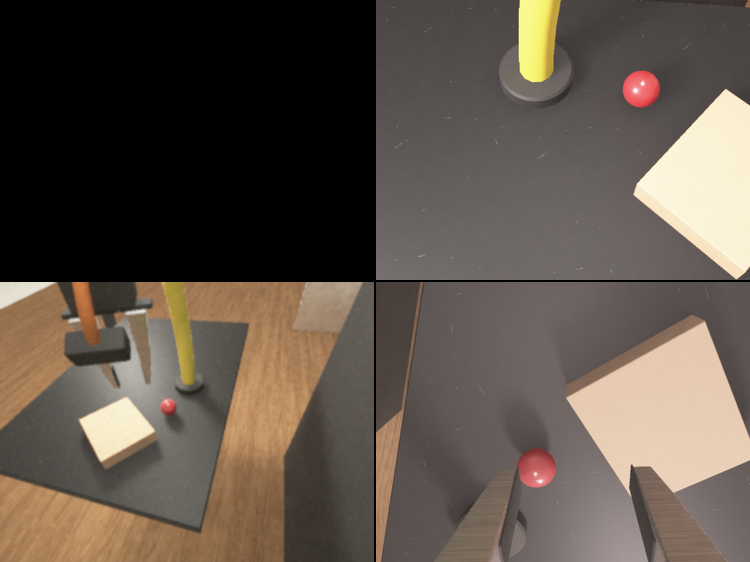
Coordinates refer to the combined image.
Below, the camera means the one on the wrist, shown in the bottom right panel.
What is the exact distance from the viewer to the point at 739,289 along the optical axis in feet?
0.90

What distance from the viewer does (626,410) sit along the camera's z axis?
29.6cm

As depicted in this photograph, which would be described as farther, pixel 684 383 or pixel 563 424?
pixel 563 424

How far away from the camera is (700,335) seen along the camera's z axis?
10.31 inches

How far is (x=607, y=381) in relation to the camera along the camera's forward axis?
0.28 m

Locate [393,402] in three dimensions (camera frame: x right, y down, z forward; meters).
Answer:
(-0.668, -0.077, 1.248)

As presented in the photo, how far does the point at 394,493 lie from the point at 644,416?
318 millimetres

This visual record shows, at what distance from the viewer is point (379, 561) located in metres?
1.82

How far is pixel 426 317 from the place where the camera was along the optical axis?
0.29 meters

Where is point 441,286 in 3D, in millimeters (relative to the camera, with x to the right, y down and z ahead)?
(-108, -121, 281)

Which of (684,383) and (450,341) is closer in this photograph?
(684,383)

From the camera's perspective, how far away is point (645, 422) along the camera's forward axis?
30.2 centimetres

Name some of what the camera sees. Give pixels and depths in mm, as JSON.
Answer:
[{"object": "ball", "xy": [536, 467], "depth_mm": 323}, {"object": "box", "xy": [665, 408], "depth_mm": 295}]

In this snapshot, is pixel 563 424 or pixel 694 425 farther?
pixel 563 424

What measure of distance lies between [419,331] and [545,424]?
0.15m

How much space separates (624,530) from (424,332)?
13.20 inches

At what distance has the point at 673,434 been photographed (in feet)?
1.01

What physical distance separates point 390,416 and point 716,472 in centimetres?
126.6
